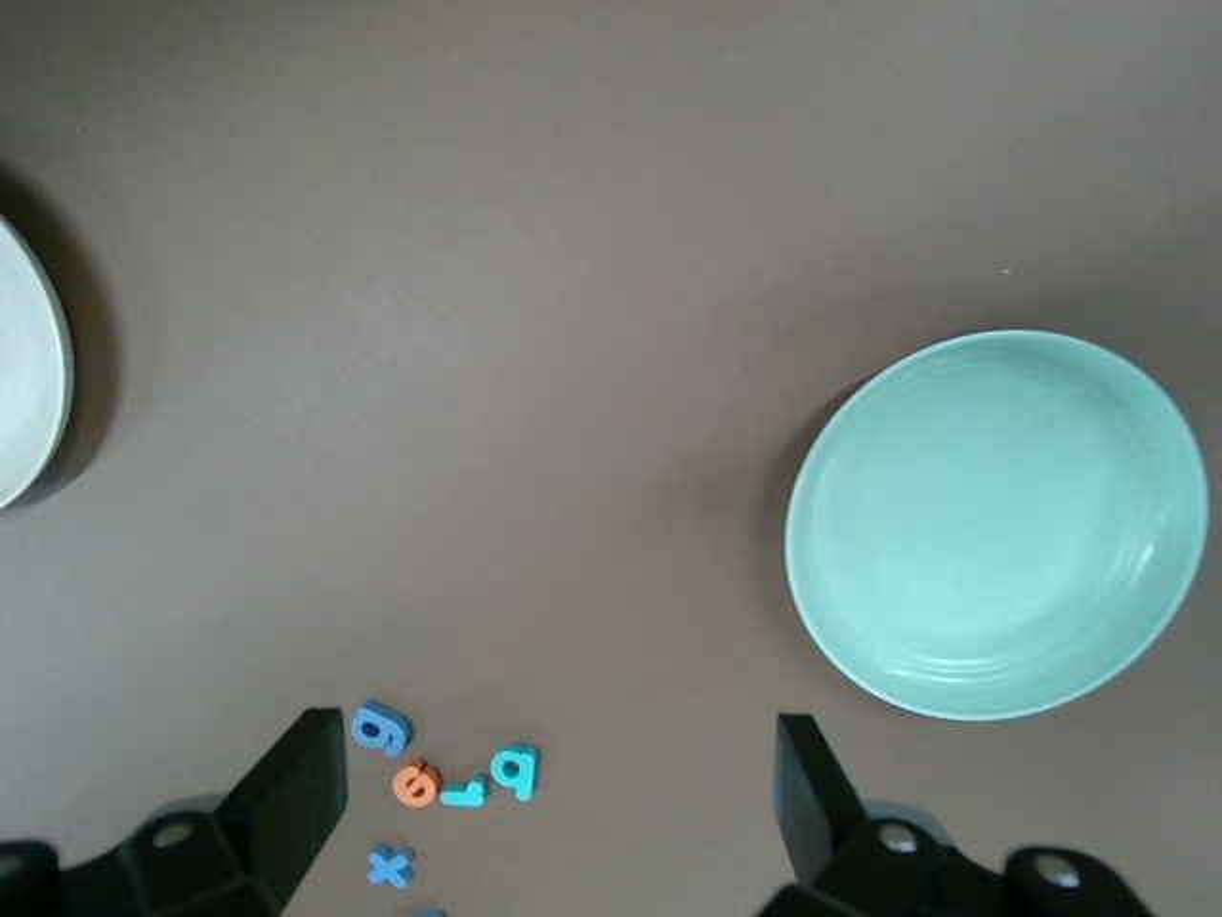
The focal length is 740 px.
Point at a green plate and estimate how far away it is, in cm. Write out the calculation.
Position in the image: (999, 507)
Opposite edges: (804, 621), (1188, 429)
Apparent size = sqrt((1188 - 804)^2 + (621 - 429)^2) = 429 px
Real size ≈ 19.8 cm
Distance = focal length * real size / apparent size = 740 * 19.8 / 429 = 34.2 cm
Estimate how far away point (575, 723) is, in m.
0.42
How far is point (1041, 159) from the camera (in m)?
0.34
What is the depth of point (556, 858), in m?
0.45
